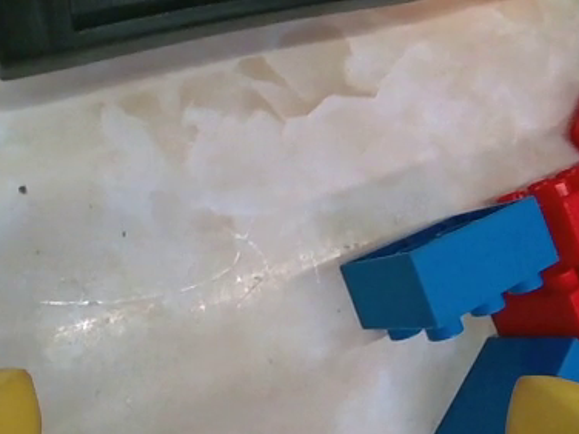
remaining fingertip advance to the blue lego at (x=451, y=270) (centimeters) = 5.5
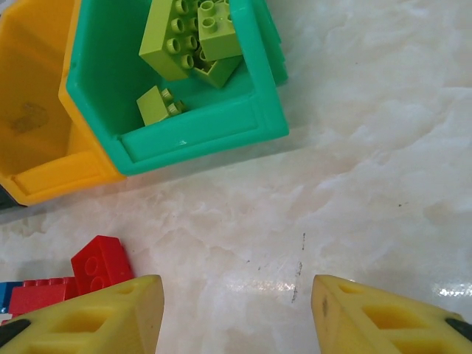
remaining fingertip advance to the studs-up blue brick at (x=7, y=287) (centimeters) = 10.2
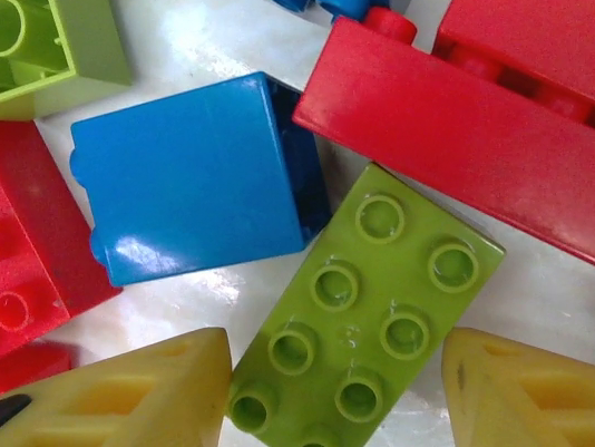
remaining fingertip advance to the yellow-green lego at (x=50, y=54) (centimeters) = 3.1
